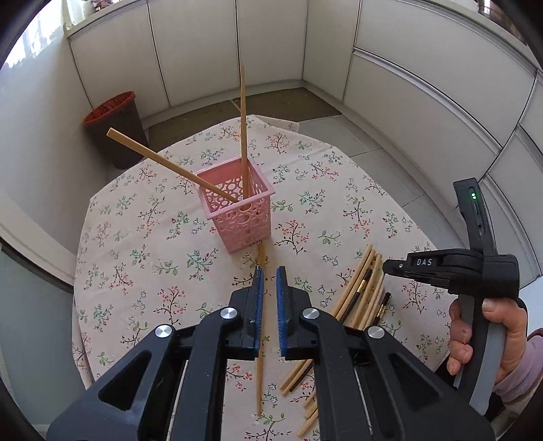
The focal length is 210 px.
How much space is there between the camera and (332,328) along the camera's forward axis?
0.068m

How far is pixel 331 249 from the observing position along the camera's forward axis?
0.969 ft

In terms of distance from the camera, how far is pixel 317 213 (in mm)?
329

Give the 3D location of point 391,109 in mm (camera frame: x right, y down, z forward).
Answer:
(488, -460, 661)

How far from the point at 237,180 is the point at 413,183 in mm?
805

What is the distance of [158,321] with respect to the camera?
0.234 meters

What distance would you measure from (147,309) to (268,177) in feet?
0.975

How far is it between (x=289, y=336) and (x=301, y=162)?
365 mm

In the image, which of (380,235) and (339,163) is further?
(339,163)

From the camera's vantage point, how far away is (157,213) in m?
0.326

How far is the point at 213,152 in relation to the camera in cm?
39.5

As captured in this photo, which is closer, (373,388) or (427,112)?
(373,388)

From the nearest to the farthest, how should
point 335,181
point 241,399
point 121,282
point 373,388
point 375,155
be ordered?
point 373,388 → point 241,399 → point 121,282 → point 335,181 → point 375,155

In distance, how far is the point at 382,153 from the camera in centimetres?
82.6

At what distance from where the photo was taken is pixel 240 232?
0.849 ft

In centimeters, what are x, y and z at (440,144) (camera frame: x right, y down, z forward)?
(59.8, -27.2, 52.1)

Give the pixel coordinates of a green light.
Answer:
(472, 195)

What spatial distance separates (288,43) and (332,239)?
3.768 feet
